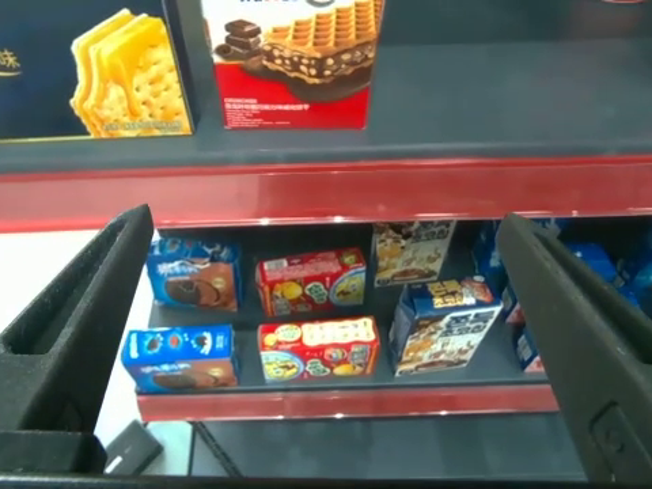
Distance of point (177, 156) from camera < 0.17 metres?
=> No.
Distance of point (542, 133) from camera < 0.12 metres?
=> No.
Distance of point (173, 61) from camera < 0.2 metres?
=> No.
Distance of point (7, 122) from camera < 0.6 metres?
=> Yes.
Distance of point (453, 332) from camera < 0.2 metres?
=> No.
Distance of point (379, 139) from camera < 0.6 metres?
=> Yes.
